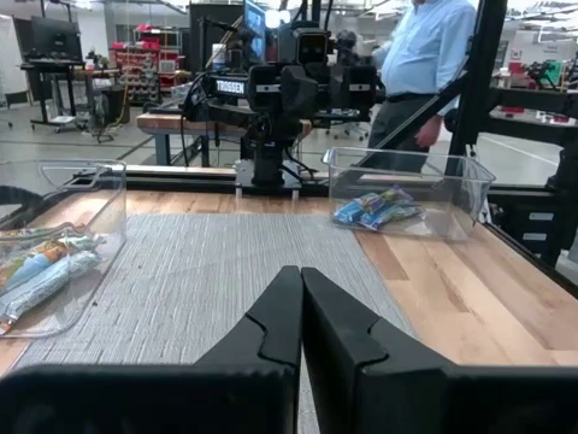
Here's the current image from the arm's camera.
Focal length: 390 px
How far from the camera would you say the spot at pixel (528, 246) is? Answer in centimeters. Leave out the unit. 86.9
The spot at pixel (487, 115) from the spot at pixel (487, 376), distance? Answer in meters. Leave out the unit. 0.845
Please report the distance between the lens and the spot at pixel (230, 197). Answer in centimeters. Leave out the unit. 73.3
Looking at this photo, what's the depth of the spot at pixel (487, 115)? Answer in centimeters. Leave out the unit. 77.0
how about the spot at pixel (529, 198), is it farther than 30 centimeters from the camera Yes
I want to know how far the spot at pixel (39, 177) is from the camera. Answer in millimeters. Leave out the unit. 625
